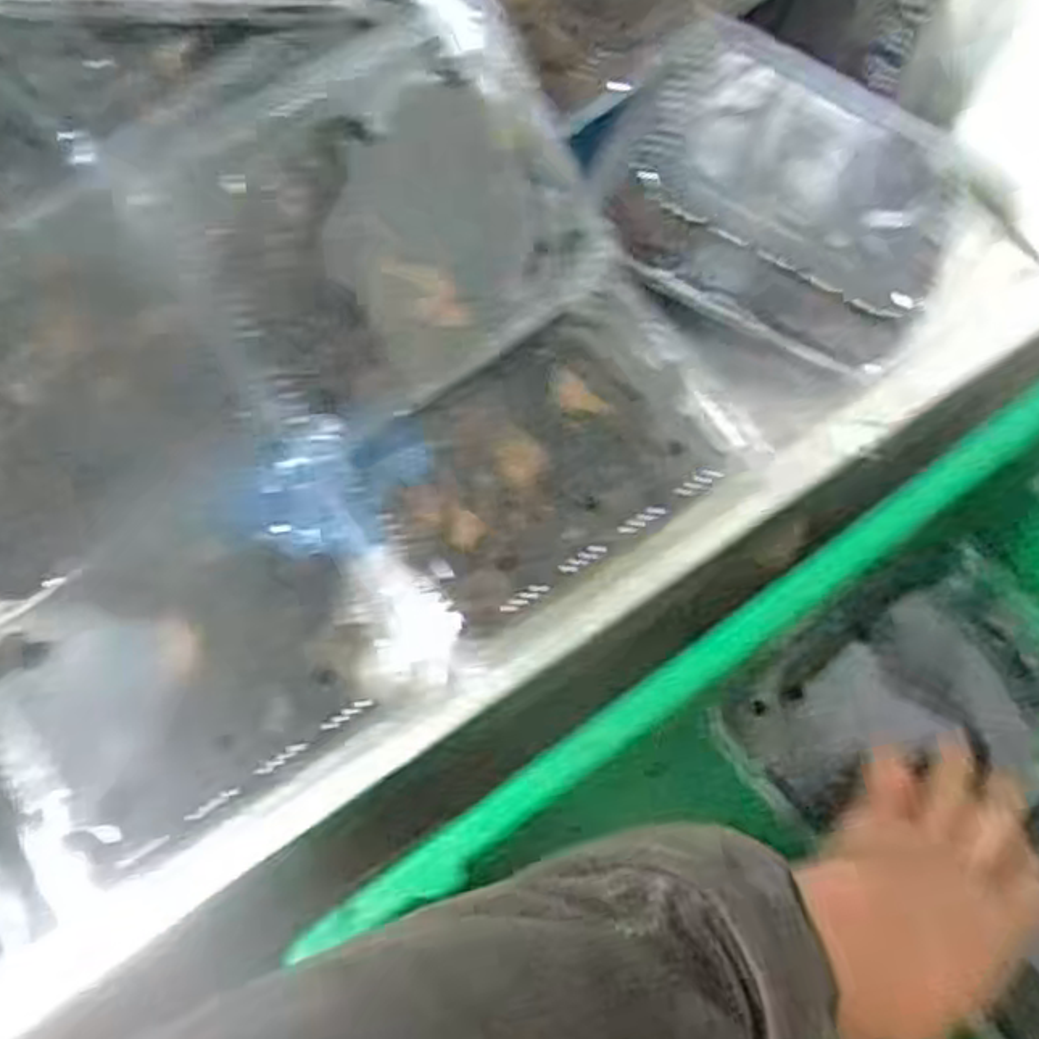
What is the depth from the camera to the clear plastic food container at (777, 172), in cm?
50.6
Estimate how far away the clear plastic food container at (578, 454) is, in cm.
47.5
